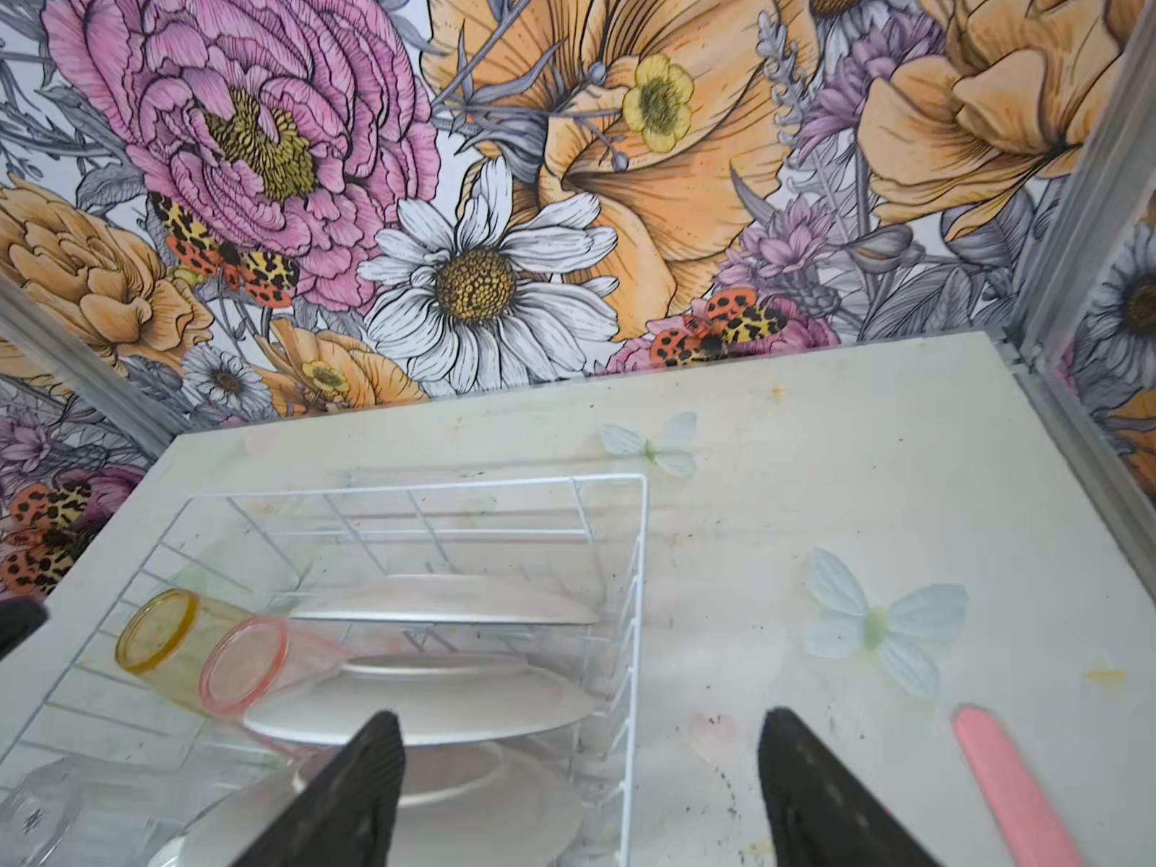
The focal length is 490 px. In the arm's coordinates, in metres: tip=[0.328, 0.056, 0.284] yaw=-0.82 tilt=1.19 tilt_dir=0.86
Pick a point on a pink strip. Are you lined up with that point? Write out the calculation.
Pink strip: pixel (1030, 826)
Where the gripper would land, going straight down: (695, 847)
Gap right in the image ≈ 0.179 m
Gap up in the image ≈ 0.004 m
Image right, in the arm's axes = (cos(yaw), sin(yaw)) = (cos(-0.82), sin(-0.82)) = (0.682, -0.731)
Image up, in the arm's axes = (-sin(yaw), cos(yaw)) = (0.731, 0.682)
Move = gap right × image right + gap up × image up = 0.179 × (0.682, -0.731) + 0.004 × (0.731, 0.682) = (0.125, -0.128) m
New position = tip + move = (0.328, 0.056) + (0.125, -0.128) = (0.453, -0.072) m
Distance to move = √(0.125² + (-0.128)²) = 0.179 m
Lined up (within 0.02 m)? 0.179 ≥ 0.02, so no
